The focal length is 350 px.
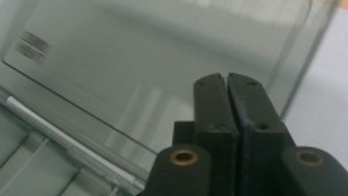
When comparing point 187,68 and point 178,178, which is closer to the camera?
point 178,178

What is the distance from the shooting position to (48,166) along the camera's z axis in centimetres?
18.7

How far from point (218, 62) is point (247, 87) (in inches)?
5.52

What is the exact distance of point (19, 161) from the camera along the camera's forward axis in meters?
0.226

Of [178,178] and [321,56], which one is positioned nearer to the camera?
[178,178]

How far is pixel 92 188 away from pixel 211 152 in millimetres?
144

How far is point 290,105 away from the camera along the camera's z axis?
21.0 cm

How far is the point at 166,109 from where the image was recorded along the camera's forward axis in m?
0.225

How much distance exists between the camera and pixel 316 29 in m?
0.235

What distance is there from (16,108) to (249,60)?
0.147 meters

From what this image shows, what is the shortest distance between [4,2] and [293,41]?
0.865 ft

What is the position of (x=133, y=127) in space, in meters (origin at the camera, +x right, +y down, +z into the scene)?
(-0.025, 0.019, 0.224)

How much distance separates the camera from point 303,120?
0.203 m

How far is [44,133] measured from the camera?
187 mm

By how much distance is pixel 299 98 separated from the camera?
0.694 ft

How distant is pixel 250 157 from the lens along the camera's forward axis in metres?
0.076

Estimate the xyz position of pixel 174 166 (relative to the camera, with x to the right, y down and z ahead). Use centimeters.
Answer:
(0.0, 1.4, 6.9)

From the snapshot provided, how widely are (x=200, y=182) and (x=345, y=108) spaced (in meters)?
0.170

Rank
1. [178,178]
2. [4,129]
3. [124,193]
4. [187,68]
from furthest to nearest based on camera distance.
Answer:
[187,68], [4,129], [124,193], [178,178]

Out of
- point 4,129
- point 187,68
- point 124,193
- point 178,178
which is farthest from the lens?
point 187,68

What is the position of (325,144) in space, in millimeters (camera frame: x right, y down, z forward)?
(87, 27, 193)

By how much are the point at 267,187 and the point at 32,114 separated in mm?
155
